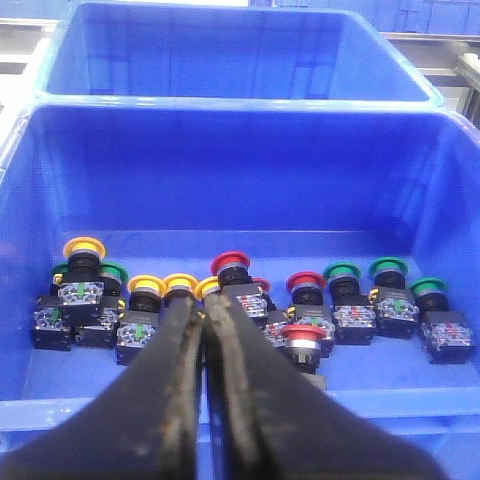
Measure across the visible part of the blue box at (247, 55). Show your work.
True size ≈ 42.8 cm
Edge pixels: (49, 48), (408, 62)
Size in the image = sqrt((408 - 49)^2 + (62 - 48)^2) = 359 px
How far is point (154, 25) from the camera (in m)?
0.738
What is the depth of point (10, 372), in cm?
37.4
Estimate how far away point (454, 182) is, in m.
0.481
